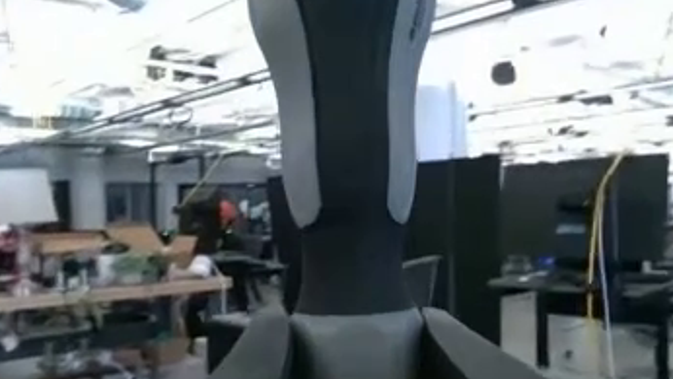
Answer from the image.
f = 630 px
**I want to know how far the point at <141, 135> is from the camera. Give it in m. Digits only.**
4.91

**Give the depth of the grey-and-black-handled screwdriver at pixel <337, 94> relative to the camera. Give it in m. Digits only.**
0.10

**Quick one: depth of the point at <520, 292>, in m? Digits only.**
2.87

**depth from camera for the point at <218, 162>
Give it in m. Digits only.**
4.93

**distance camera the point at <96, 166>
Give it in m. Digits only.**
4.86

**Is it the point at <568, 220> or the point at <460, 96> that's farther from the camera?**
point at <460, 96>

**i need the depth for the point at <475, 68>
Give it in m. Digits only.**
4.57

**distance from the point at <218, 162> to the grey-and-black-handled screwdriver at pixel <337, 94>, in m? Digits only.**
4.92

